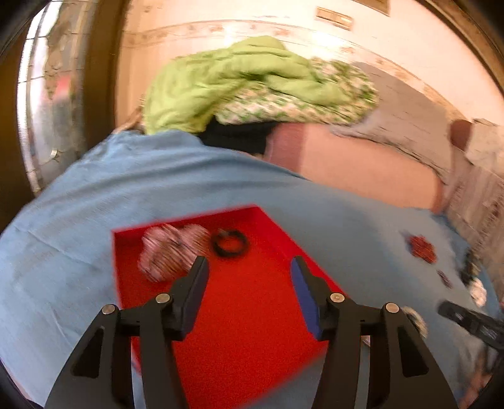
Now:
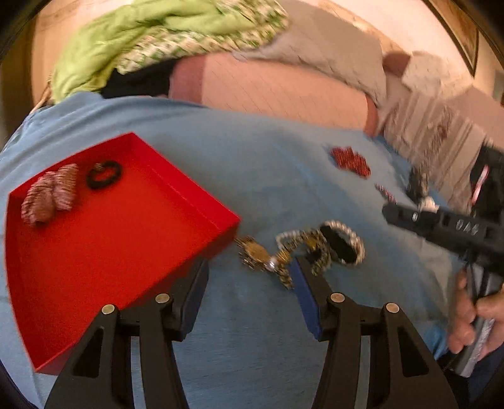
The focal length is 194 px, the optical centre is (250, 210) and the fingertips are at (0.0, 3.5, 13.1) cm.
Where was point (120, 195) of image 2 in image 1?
[247, 269]
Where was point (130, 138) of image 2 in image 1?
[255, 210]
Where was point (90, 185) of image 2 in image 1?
[217, 252]
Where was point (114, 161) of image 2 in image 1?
[239, 232]
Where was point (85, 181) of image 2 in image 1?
[210, 245]
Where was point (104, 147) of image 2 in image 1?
[230, 215]
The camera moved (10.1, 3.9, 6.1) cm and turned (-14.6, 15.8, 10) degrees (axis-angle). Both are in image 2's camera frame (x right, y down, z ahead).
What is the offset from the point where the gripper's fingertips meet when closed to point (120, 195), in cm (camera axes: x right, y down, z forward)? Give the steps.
In image 1: (247, 269)
Lens distortion: too large to triangulate
Depth by eye ≈ 19.9 cm
Right of the camera ≈ -15.9 cm
Down from the camera ≈ -1.8 cm
From the fingertips = (right, down, depth) - fingertips = (-15.9, -1.8, 19.9) - (0.0, 3.5, 13.1) = (-15.9, -5.3, 6.8) cm
Between the fingers? no
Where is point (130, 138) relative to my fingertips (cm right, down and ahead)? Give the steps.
In image 1: (255, 210)
Lens distortion: too large to triangulate
Depth by eye ≈ 24.9 cm
Right of the camera ≈ -19.0 cm
Down from the camera ≈ -11.5 cm
From the fingertips = (right, down, depth) - fingertips = (-19.0, -11.5, 24.9) - (0.0, 3.5, 13.1) = (-19.0, -15.0, 11.8) cm
Between the fingers? no
